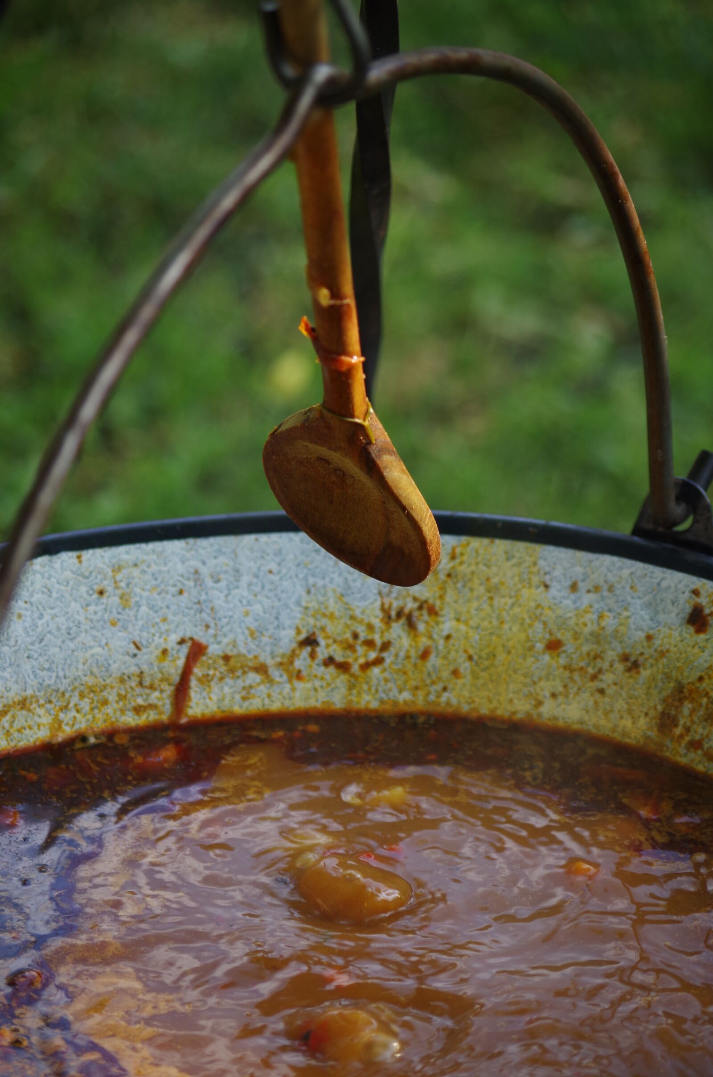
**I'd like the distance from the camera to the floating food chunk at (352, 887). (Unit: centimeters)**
About 62.8 cm

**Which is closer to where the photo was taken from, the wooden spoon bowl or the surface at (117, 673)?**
The wooden spoon bowl

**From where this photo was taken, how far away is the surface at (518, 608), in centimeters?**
About 76.5 cm

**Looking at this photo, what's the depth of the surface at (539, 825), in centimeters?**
About 68.2 cm

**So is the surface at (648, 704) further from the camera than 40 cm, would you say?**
Yes

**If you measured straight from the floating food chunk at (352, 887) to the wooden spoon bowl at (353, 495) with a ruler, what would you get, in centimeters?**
About 15.8 cm

